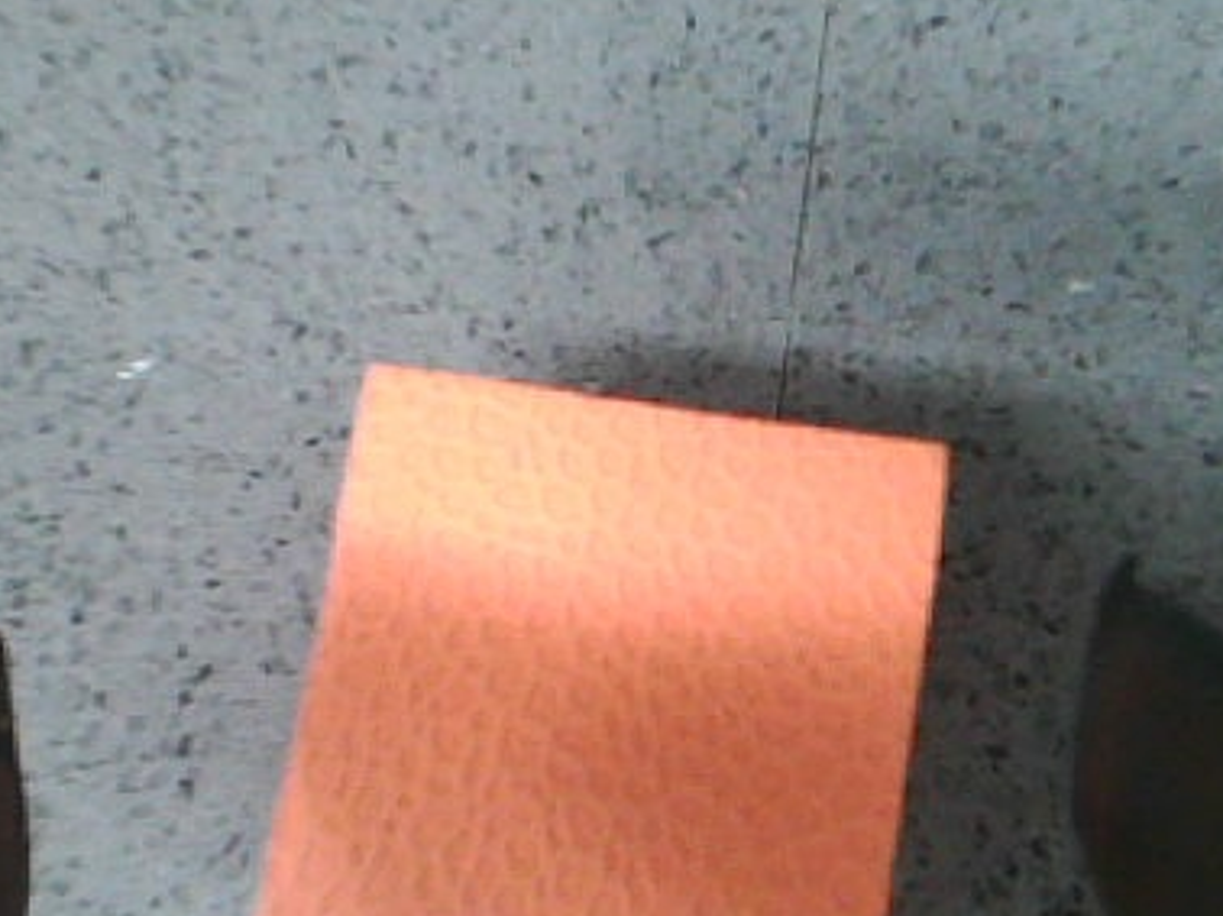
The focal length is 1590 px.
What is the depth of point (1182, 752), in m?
0.099
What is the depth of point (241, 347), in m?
0.235
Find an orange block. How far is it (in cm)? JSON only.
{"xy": [590, 804], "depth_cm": 15.3}
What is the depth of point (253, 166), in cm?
24.3
